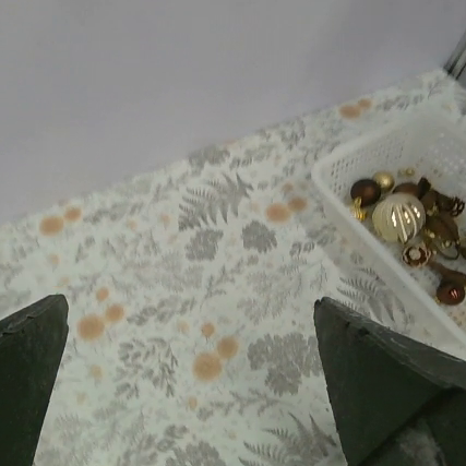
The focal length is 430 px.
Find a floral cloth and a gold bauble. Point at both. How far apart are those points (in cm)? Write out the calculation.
Floral cloth: at (190, 269), depth ≈ 68.1 cm
Gold bauble: at (399, 214), depth ≈ 63.3 cm
Offset across the image ≈ 32.5 cm
Depth offset = 68.1 - 63.3 = 4.8 cm
Distance = √(offset across the image² + depth offset²) = √(32.5² + 4.8²) = 32.9 cm
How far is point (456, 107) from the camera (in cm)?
84.2
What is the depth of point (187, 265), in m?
0.684
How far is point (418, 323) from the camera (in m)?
0.625
